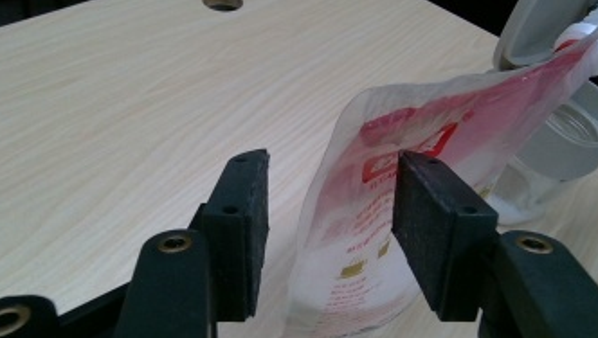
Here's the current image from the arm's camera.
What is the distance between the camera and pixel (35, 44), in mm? 389 millimetres.
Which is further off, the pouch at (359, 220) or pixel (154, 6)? Pixel (154, 6).
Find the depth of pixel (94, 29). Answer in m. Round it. 0.42 metres.
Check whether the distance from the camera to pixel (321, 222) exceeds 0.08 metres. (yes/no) Yes.
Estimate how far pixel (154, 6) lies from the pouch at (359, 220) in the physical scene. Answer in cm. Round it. 42 centimetres.
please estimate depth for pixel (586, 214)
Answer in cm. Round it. 34 centimetres.
